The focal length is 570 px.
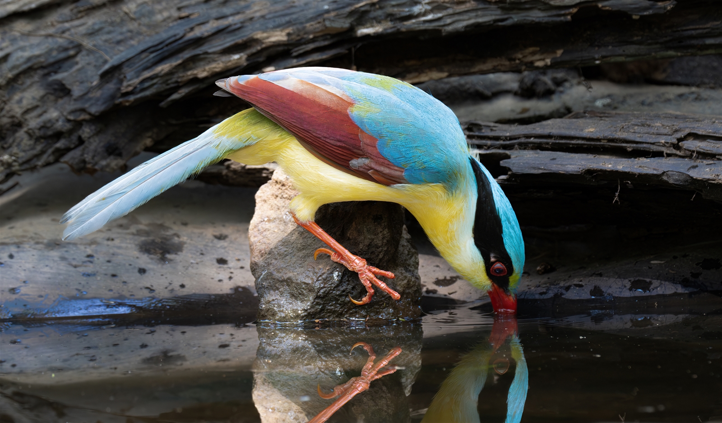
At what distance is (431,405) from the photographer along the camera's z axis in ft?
7.32

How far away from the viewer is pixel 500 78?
682cm

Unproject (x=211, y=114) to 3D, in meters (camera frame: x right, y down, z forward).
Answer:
(-1.40, -0.91, 5.34)

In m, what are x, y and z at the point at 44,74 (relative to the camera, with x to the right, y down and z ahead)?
(-2.81, -1.22, 5.07)

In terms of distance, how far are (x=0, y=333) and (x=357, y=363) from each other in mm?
2418

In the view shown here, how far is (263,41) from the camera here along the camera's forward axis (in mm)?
4840

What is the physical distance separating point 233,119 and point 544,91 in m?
4.16

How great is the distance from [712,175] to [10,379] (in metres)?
3.89

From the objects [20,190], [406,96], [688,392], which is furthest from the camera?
[20,190]

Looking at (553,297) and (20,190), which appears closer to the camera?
(553,297)

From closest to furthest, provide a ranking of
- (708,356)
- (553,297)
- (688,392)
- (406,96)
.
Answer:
1. (688,392)
2. (708,356)
3. (406,96)
4. (553,297)

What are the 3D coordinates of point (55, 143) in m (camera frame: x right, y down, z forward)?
(-2.79, -0.62, 5.20)

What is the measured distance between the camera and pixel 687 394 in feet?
7.22

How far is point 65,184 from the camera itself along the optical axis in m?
5.96

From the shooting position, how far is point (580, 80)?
21.7 feet

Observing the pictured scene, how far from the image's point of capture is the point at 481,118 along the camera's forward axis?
6301mm

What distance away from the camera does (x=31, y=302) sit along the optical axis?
4.15m

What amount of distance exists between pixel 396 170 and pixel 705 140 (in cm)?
205

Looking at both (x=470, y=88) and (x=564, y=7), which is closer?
(x=564, y=7)

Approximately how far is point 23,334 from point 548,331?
3.20 metres

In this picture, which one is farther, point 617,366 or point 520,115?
point 520,115

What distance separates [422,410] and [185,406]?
0.93 meters

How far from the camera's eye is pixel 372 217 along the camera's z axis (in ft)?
12.9
